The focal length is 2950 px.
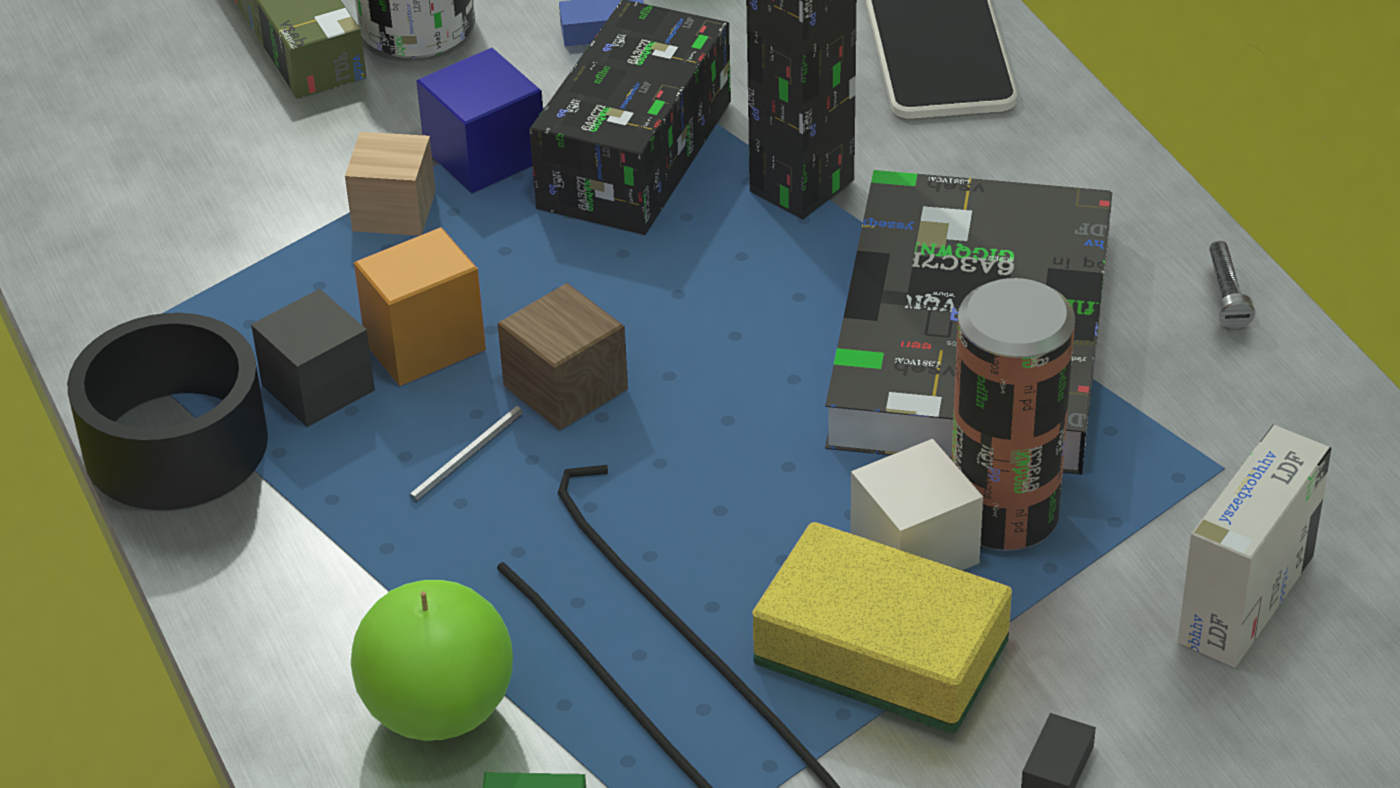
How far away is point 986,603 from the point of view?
134.4cm

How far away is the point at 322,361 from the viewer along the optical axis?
1.474 m

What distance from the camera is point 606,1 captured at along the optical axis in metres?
1.731

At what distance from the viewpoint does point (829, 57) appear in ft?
5.078

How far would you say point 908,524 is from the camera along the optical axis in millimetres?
1369

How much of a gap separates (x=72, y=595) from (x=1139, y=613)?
1133 millimetres

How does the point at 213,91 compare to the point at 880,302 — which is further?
the point at 213,91

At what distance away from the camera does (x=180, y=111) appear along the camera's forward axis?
1.689m

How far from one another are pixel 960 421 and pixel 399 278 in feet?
0.995

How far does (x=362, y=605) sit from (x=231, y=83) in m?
0.428

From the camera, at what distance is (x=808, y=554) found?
1369 mm

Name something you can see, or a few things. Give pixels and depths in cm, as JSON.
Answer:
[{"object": "can", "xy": [1013, 406], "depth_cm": 134.7}, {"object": "box", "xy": [631, 116], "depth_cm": 158.1}]

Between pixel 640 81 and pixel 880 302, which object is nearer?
pixel 880 302

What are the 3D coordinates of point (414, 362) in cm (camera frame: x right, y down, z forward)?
(-14.6, -1.6, 150.8)

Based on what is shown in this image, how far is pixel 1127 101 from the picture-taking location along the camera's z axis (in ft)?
8.871

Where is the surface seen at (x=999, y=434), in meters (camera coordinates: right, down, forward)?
(0.138, 0.019, 1.360)

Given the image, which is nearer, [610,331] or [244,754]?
[244,754]

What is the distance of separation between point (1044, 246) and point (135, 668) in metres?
0.961
